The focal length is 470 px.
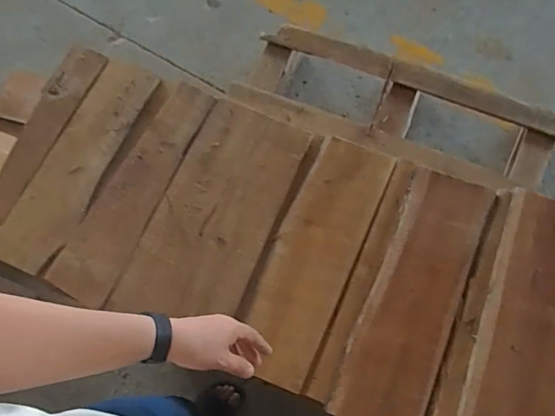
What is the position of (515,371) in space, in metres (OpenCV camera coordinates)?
(0.416, 0.287, 0.765)

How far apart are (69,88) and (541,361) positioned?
1.147m

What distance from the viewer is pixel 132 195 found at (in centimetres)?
100.5

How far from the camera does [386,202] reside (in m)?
0.911

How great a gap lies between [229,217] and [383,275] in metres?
0.327

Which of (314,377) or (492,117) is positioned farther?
(492,117)

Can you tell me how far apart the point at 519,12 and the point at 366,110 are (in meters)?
0.726

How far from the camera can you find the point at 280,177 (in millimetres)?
980

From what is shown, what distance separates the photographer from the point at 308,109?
4.877 feet

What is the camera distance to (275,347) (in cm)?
82.9

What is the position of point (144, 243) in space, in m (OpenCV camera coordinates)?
(-0.262, 0.076, 0.955)

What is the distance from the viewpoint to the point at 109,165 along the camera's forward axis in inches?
40.92

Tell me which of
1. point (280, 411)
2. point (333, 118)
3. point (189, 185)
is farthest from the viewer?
point (333, 118)

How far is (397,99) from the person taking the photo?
5.082 ft

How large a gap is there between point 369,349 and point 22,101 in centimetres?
155.0

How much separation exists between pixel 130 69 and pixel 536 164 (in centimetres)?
118.2

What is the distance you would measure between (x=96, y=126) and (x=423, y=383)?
33.90 inches

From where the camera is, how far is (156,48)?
1.891m

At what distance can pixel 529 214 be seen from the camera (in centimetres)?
85.9

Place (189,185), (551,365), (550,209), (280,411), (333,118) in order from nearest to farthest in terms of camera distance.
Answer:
(551,365), (550,209), (189,185), (280,411), (333,118)

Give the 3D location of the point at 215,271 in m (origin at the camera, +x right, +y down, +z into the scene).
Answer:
(-0.120, 0.128, 0.922)

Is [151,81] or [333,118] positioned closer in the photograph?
[151,81]

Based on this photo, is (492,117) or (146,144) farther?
(492,117)
